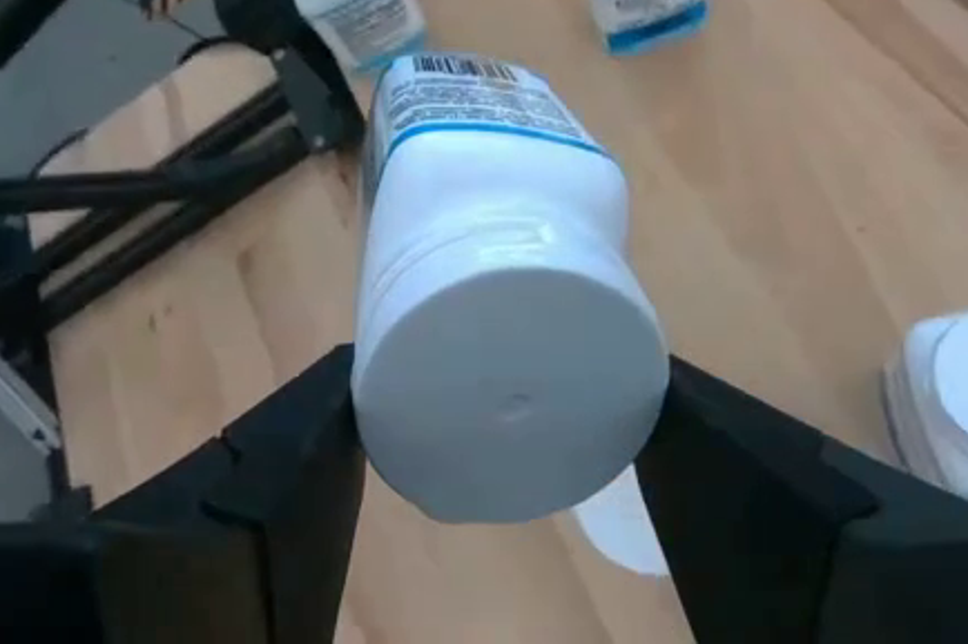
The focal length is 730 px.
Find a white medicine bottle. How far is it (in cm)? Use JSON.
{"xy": [496, 288], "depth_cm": 8.0}
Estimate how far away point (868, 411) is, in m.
0.25
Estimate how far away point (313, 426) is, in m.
0.08
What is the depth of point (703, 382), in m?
0.09
